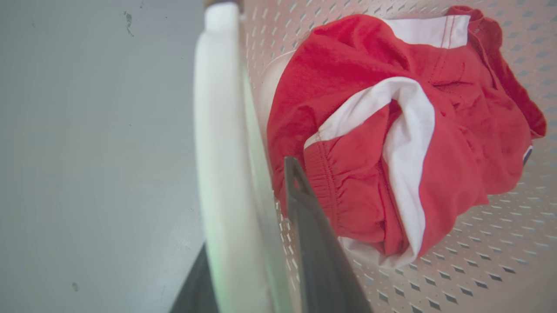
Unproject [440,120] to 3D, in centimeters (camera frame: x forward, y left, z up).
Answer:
(17.0, -13.2, 2.4)

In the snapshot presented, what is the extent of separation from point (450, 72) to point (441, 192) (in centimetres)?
10.9

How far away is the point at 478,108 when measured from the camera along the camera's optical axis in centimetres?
19.0

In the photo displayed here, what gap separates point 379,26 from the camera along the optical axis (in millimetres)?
185

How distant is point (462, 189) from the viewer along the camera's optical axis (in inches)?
6.58

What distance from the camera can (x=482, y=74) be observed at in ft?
0.640

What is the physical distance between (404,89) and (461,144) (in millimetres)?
71

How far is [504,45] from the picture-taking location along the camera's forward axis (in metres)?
0.202

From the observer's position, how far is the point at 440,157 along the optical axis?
16.9cm

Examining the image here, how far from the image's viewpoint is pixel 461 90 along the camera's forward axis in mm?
189

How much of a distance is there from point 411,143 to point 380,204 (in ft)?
0.177

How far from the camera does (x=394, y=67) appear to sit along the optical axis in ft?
0.591

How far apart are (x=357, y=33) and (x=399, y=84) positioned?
0.060 metres

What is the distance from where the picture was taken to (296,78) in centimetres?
19.9

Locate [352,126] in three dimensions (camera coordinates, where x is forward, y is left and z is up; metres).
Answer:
(0.177, -0.062, 0.020)

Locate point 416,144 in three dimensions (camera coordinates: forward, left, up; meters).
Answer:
(0.166, -0.109, 0.004)

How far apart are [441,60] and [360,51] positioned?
7.6 centimetres

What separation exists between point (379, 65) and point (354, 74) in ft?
0.070
